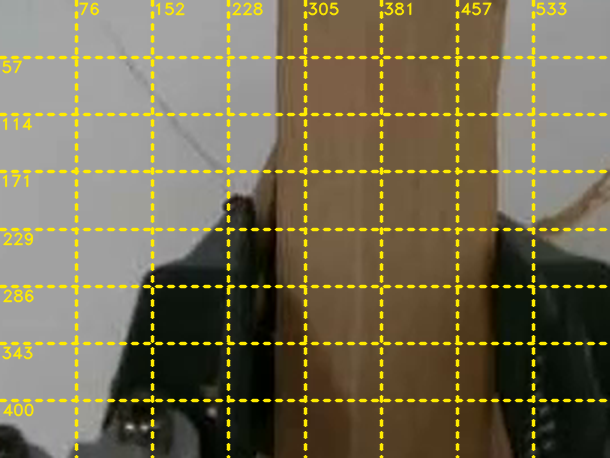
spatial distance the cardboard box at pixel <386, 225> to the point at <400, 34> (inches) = 0.9
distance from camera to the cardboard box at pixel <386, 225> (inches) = 4.9
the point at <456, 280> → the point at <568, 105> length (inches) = 4.5
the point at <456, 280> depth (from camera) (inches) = 5.0
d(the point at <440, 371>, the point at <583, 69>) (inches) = 5.2
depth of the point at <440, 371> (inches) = 4.8
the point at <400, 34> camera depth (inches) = 4.8
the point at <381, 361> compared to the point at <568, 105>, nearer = point at <381, 361>
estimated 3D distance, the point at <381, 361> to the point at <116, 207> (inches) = 5.9
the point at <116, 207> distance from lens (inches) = 9.8
